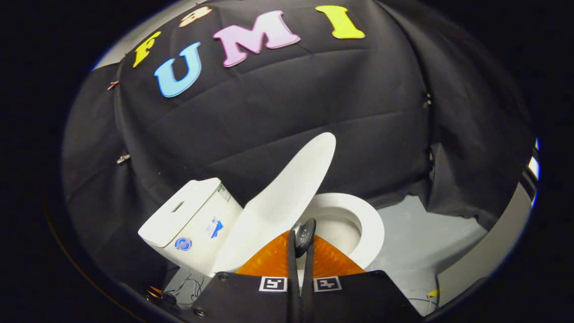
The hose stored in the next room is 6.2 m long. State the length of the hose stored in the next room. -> 6.2 m
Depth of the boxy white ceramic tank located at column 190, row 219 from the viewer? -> 0.38 metres.
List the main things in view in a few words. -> Toilet, black cloth, colorful letters, orange gripper fingers
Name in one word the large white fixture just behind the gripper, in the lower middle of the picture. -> Toilet
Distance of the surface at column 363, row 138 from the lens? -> 0.69 metres.
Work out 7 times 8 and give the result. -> 56
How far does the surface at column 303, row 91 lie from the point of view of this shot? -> 0.62 metres.
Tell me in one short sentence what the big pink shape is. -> It is a letter M.
